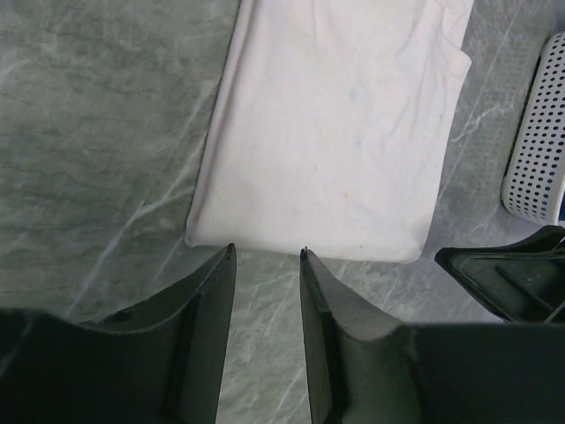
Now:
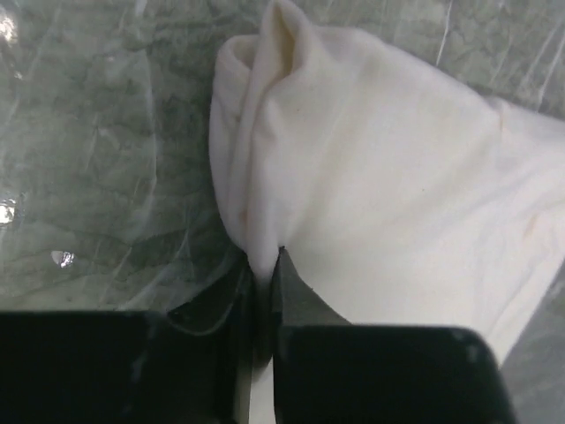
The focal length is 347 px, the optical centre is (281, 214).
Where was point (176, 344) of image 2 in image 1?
on the gripper
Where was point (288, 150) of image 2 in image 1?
out of view
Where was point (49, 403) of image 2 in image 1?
on the gripper
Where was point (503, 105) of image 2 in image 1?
out of view
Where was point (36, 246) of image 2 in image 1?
out of view
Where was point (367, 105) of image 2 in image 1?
out of view
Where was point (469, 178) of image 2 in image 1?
out of view
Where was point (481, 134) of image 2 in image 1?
out of view
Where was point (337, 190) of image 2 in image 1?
out of view
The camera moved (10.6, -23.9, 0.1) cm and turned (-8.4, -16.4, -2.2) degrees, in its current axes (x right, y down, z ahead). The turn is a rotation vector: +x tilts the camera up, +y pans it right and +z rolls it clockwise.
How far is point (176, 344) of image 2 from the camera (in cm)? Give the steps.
Same point in image 1: it moves with the camera, so can't triangulate
Depth ~ 3.9 cm
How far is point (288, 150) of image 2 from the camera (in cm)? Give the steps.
Same point in image 1: out of view, so can't triangulate
Depth ~ 12.9 cm
